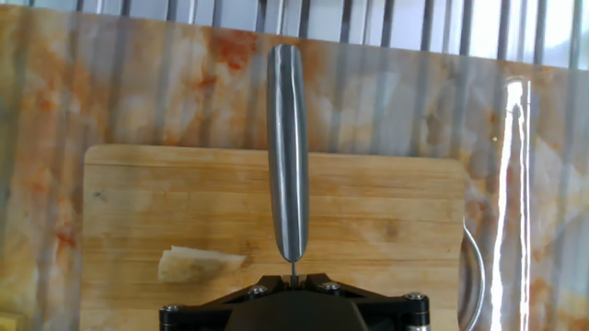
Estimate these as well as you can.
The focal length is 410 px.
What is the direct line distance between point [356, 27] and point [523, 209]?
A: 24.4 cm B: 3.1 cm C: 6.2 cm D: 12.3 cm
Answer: A
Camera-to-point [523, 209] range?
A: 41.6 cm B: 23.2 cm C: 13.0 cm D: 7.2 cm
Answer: A
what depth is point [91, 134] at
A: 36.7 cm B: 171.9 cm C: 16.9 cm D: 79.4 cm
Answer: A
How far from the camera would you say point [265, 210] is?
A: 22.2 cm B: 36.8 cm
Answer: B
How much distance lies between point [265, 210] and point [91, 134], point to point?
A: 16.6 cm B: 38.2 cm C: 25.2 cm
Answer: A
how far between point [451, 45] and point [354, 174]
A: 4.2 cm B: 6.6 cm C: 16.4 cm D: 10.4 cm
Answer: C
